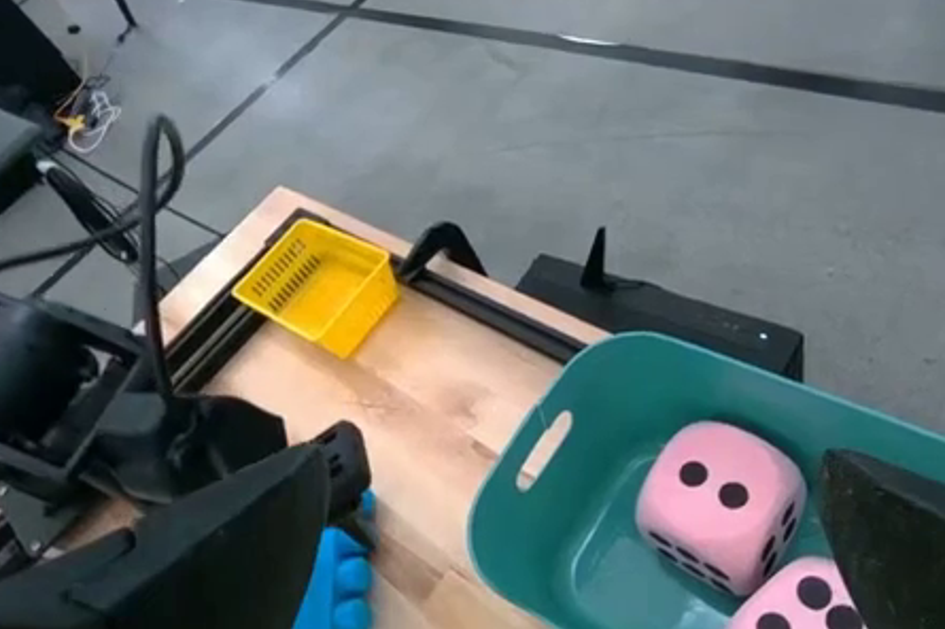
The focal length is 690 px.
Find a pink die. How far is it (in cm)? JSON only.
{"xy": [720, 498], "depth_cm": 40.7}
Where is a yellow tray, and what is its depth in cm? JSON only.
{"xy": [321, 287], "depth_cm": 75.7}
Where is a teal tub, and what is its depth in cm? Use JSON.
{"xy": [565, 562], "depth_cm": 49.2}
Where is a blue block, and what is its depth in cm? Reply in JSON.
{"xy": [330, 627], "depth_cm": 49.9}
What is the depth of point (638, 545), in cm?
48.8
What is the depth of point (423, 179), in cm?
228.9
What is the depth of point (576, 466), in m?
0.482
